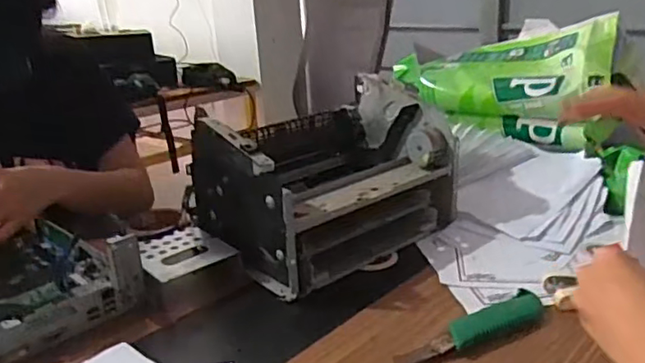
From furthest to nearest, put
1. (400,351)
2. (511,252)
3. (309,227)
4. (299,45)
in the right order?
(299,45), (511,252), (309,227), (400,351)

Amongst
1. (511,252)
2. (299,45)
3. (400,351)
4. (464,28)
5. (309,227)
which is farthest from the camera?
(299,45)

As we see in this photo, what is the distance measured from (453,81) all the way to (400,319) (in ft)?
1.93

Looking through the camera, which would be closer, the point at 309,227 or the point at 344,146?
the point at 309,227

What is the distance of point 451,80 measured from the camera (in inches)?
42.09

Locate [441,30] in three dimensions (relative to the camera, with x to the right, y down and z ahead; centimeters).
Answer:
(41.7, -52.9, 205.4)

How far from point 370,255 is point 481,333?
0.692 feet

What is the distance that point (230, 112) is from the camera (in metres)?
2.29

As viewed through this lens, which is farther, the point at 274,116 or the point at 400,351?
the point at 274,116

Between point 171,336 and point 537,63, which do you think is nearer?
point 171,336

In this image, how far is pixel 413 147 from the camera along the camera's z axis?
804 mm

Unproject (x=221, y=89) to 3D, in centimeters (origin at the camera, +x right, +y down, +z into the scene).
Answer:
(-38.6, -35.5, 224.7)

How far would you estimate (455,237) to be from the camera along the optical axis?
781mm

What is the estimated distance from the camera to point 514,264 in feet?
2.31

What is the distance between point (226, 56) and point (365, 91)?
6.770ft

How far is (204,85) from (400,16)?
76.6 cm

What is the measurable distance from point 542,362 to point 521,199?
406 mm

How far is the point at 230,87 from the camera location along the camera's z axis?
227.1 centimetres

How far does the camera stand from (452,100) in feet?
3.40

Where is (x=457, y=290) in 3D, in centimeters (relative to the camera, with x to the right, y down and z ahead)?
(15.4, 12.4, 66.6)

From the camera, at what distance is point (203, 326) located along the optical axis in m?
0.71

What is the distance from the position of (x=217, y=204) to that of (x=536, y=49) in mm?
682

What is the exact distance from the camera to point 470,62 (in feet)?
3.68
